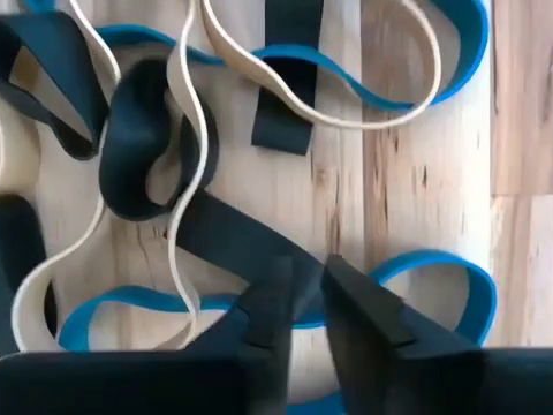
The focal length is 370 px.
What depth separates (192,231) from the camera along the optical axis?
12.9 centimetres

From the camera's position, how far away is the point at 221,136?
135 millimetres

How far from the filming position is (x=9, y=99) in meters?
0.12

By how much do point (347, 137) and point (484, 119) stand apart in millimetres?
47

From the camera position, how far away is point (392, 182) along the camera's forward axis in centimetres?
13.2

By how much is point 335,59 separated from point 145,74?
6.4 centimetres

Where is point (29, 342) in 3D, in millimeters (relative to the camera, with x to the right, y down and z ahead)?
(-82, 45, 122)

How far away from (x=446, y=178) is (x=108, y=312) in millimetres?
133

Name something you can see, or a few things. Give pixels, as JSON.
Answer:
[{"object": "black band", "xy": [228, 235]}]

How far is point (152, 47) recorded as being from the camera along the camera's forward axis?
0.13 metres

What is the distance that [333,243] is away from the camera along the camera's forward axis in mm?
135

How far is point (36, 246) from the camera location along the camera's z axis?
0.14 meters

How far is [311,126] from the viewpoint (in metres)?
0.12

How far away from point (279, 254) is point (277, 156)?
35mm

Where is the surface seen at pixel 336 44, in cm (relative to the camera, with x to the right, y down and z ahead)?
(2.1, -5.7, 13.0)
